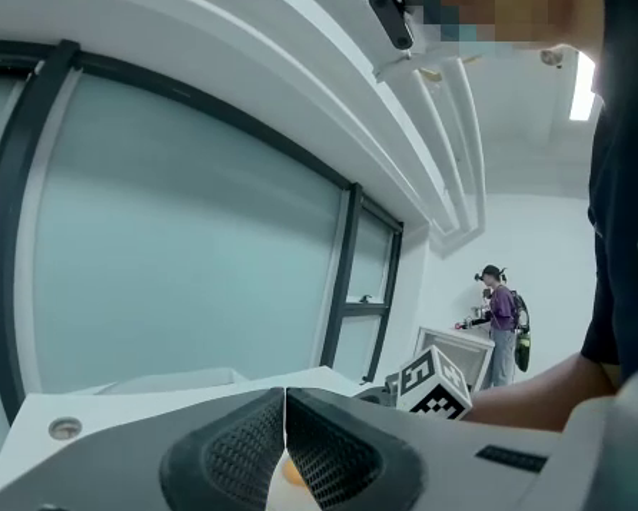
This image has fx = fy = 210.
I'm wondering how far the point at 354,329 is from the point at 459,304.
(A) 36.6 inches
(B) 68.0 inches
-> B
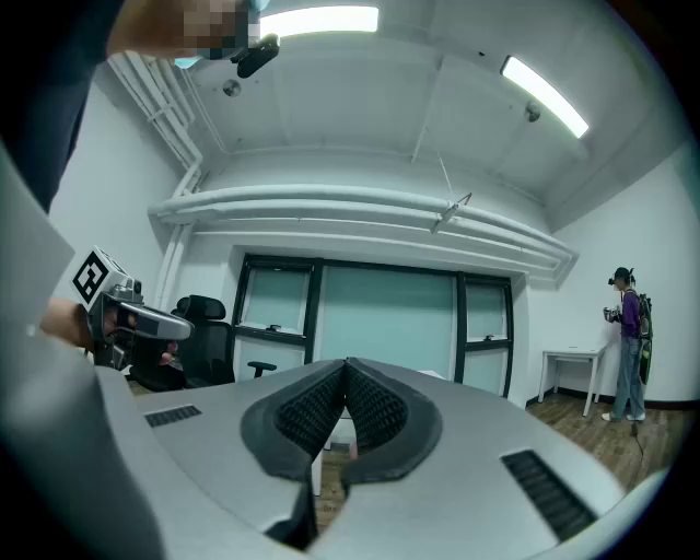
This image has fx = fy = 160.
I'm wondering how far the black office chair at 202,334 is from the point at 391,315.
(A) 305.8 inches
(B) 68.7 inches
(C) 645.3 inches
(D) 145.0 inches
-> B
